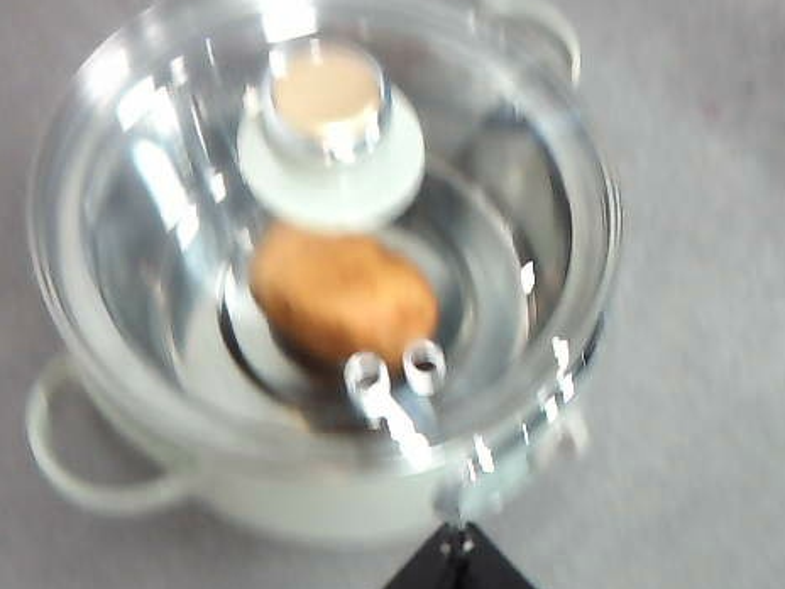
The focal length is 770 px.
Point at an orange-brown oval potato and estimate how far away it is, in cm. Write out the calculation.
Pixel: (337, 295)
Edges: (251, 286), (437, 312)
Size in pixels = sqrt((437 - 251)**2 + (312 - 286)**2) = 188 px
Actual size ~ 9.4 cm
Distance from the camera = focal length * actual size / size in pixels = 770 * 9.4 / 188 = 38.5 cm
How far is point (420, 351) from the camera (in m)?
0.320
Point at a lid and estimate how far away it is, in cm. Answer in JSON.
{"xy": [198, 134], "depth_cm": 35.9}
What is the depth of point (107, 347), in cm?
29.8
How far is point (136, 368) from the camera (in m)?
0.298
